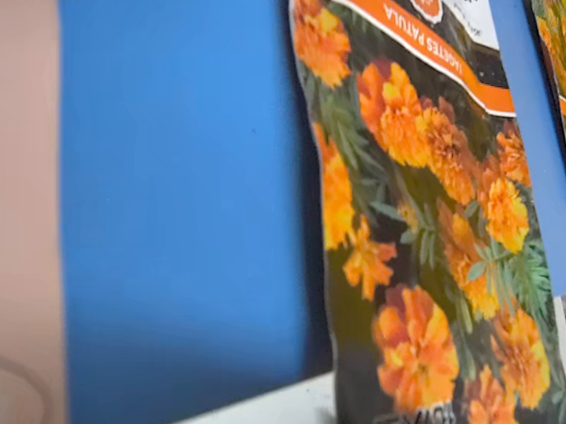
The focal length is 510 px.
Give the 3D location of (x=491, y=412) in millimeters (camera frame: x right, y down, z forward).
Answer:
(49, 44, 114)

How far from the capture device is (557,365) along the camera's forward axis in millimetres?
148

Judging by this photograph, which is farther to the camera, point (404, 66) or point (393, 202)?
point (404, 66)

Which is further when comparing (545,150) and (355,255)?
(545,150)

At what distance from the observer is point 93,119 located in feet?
0.228

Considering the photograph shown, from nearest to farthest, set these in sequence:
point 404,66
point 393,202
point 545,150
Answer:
point 393,202 < point 404,66 < point 545,150

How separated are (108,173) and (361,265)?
47 millimetres

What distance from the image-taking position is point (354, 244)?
96 millimetres

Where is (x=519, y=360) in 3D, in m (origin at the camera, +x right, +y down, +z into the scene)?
(0.065, 0.038, 0.131)

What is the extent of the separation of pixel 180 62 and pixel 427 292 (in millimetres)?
65

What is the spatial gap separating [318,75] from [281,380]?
5.5 centimetres

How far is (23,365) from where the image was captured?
2.20 inches

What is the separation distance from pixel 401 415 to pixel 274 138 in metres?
0.052

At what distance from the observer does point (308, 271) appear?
0.090 meters

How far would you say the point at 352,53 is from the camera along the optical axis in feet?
0.380

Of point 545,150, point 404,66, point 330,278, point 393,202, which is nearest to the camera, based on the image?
point 330,278

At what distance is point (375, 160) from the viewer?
11.0cm

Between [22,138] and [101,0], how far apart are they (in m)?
0.024

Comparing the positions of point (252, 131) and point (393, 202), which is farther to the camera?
point (393, 202)

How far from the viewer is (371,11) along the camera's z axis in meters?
0.125

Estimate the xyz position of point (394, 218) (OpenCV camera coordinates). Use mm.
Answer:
(24, 1, 108)

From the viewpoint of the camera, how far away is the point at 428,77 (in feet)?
0.457
